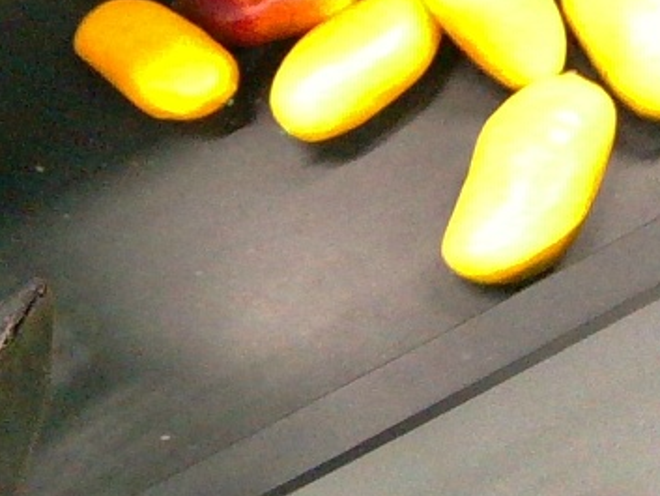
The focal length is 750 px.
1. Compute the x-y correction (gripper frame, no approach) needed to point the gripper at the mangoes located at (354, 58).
right by 21 millimeters, down by 90 millimeters
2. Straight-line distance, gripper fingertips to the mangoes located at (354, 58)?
306 millimeters
